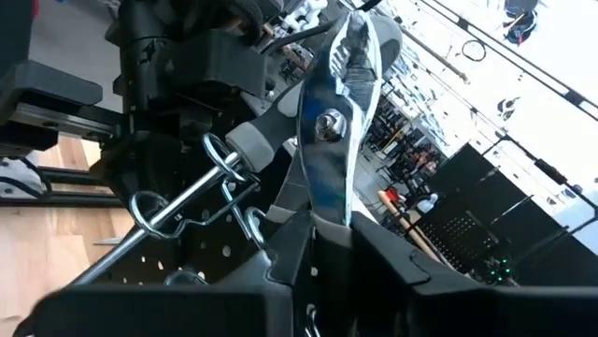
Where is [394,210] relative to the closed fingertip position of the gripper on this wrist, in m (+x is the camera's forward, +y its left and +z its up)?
(2.216, -0.713, -0.288)

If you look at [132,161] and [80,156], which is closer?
[132,161]

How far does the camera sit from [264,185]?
0.172 metres

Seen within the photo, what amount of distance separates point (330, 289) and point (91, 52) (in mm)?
2897

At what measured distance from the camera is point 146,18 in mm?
225

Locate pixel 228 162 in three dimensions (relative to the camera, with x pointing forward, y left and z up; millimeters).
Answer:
(156, 37, 4)

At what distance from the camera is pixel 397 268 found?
0.213ft

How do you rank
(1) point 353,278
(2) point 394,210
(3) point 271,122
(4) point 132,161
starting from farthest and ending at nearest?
1. (2) point 394,210
2. (4) point 132,161
3. (3) point 271,122
4. (1) point 353,278

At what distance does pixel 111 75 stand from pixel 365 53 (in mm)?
2721

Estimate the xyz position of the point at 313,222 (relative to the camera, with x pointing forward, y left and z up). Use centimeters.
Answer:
(9.3, -0.4, -1.6)

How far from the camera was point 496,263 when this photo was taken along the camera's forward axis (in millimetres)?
2309

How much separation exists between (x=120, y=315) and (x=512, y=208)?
13.347 feet

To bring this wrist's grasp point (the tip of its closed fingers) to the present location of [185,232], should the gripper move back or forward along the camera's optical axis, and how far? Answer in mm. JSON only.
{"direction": "forward", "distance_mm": 87}

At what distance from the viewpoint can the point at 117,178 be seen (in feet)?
0.630

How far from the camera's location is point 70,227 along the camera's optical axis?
0.486 metres

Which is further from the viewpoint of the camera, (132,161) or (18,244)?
(18,244)

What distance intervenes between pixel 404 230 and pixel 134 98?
2.298 metres

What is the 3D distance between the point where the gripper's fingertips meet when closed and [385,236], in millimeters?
30

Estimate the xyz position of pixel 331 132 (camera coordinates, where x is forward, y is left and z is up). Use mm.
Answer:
(92, -9, 11)

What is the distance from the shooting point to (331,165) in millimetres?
93

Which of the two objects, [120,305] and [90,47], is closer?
[120,305]

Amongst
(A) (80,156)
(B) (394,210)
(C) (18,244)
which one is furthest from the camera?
(B) (394,210)

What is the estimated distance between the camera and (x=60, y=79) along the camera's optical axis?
15.5cm

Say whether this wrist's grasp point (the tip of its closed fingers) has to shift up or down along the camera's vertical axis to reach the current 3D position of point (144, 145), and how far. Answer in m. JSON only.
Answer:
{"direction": "up", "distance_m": 0.034}

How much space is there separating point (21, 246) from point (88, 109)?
386mm

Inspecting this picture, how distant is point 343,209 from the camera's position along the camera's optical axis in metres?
0.091

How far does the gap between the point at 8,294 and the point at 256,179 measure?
42.6 cm
